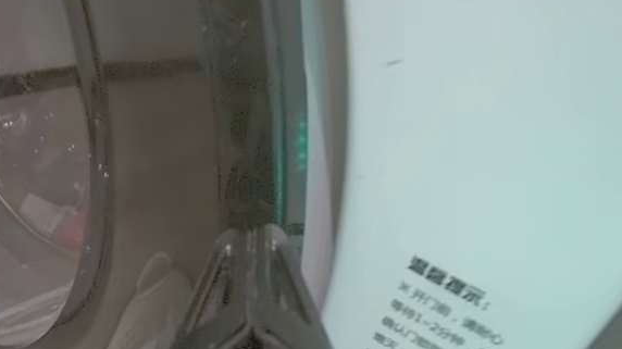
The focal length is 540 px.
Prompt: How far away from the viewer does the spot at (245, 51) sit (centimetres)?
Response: About 12.7 centimetres.

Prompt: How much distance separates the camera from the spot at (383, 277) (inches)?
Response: Around 6.6 inches.

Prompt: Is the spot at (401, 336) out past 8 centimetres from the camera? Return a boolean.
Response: true

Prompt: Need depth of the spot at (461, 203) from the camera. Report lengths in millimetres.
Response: I'd say 148 millimetres.

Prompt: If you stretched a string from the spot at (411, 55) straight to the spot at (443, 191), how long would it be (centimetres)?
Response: About 3.8 centimetres, straight-line.

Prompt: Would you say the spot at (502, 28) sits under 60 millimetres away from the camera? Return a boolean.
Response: false

